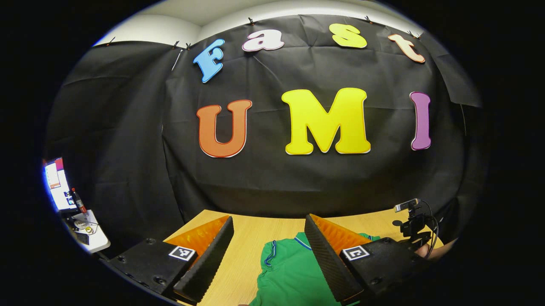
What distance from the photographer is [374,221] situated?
39.7cm
